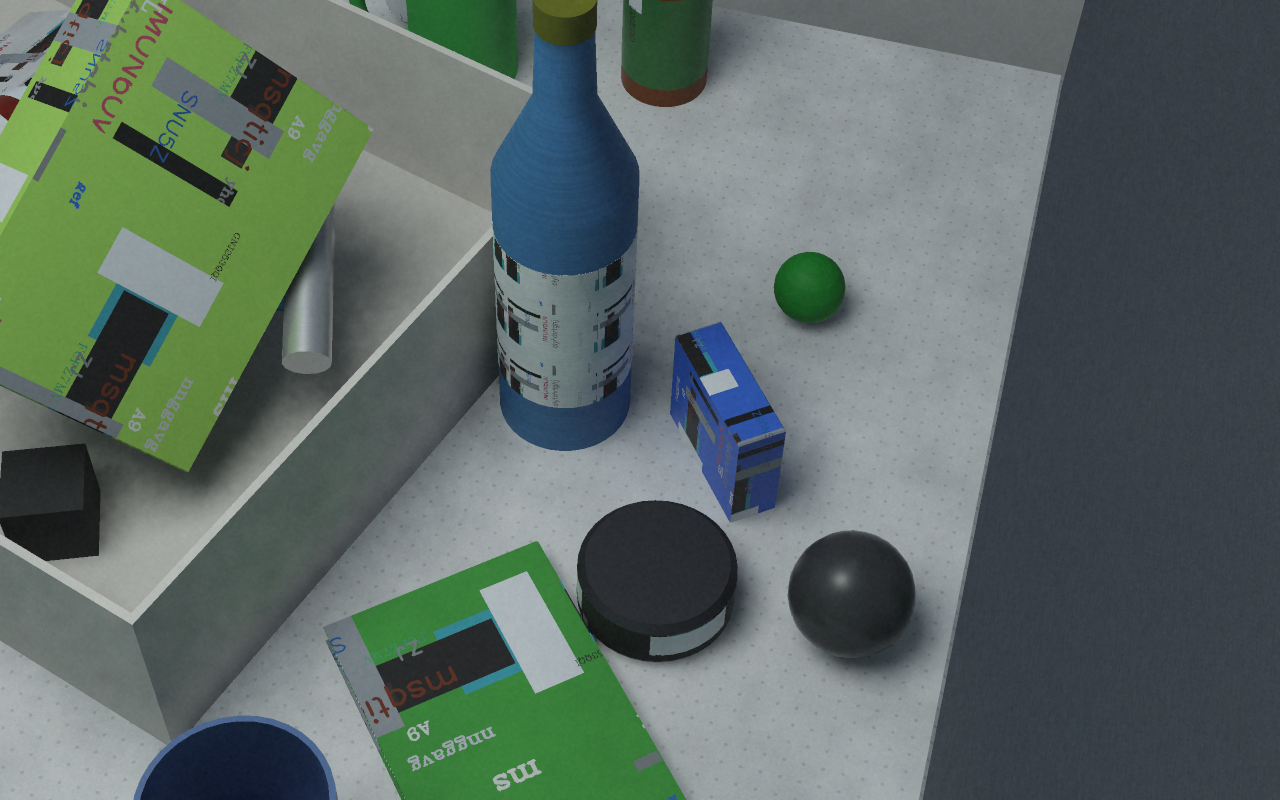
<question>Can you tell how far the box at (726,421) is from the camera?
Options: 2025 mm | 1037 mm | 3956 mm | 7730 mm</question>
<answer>1037 mm</answer>
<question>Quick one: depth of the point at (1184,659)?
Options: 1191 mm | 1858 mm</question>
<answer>1858 mm</answer>
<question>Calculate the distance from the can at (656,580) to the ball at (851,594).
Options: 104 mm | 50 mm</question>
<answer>104 mm</answer>
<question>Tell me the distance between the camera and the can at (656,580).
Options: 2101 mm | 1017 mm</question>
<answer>1017 mm</answer>
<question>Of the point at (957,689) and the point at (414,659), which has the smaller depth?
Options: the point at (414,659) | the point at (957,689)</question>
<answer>the point at (414,659)</answer>
